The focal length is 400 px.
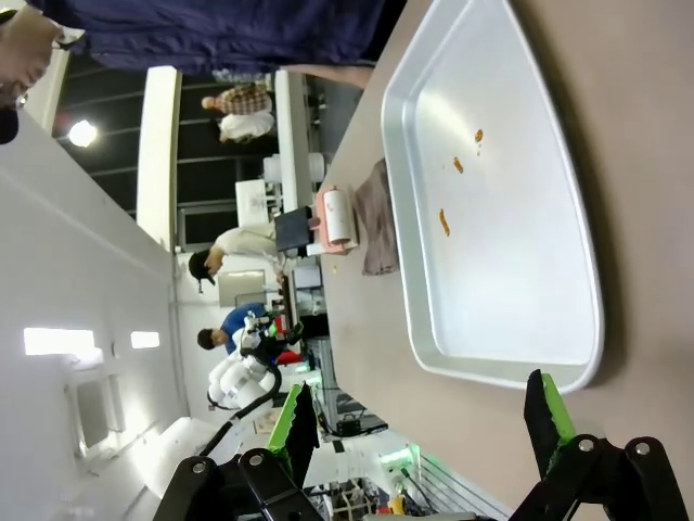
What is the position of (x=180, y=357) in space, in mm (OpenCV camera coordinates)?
(-2527, 1338, 5773)

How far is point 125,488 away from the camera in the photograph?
2.850 m

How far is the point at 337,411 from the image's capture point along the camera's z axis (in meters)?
2.387

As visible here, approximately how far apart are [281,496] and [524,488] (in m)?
0.313

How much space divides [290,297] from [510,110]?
2250 millimetres

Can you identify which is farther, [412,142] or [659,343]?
[412,142]

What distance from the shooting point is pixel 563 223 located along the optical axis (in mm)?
242

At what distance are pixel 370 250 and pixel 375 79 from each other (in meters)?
0.289

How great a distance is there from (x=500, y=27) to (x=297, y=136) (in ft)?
6.411

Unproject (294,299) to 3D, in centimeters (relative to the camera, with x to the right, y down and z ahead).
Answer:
(-28.9, 16.4, 240.6)

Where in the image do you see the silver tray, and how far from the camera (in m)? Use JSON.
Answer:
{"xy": [504, 375], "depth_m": 0.291}

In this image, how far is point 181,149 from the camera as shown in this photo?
601.0 centimetres

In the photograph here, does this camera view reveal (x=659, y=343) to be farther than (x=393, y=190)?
No

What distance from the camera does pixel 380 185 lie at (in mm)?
587

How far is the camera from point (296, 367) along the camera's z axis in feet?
9.137

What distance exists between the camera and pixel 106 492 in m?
2.490

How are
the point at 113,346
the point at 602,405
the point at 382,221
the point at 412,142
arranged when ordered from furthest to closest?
the point at 113,346, the point at 382,221, the point at 412,142, the point at 602,405

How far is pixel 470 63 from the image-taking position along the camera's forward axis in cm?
32.1
